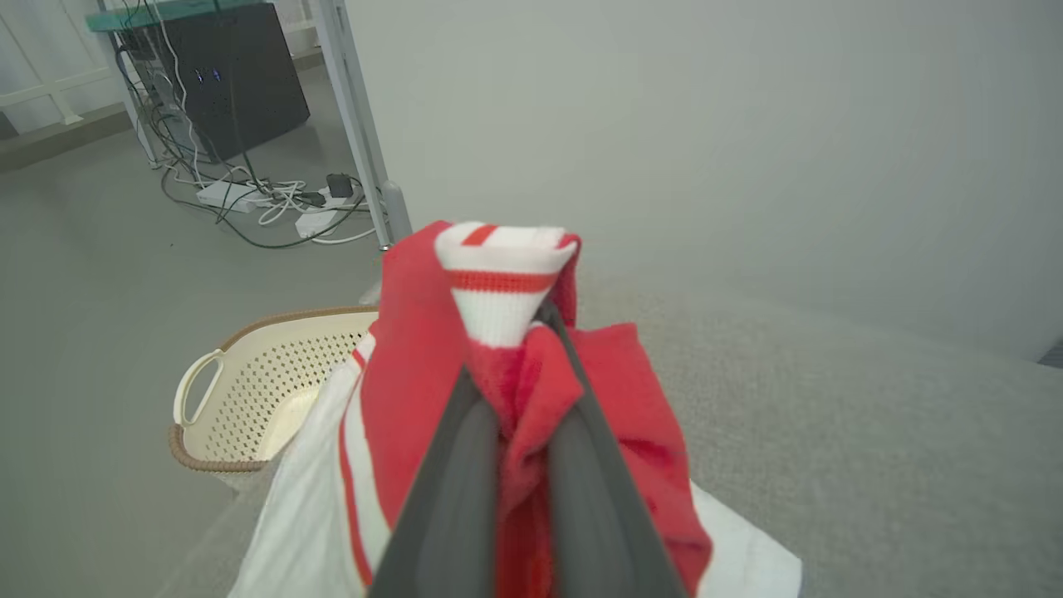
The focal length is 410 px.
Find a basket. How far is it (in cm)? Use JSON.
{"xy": [250, 374], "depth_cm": 59.2}
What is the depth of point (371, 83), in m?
0.61
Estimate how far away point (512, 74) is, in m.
0.52
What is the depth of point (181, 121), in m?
1.29
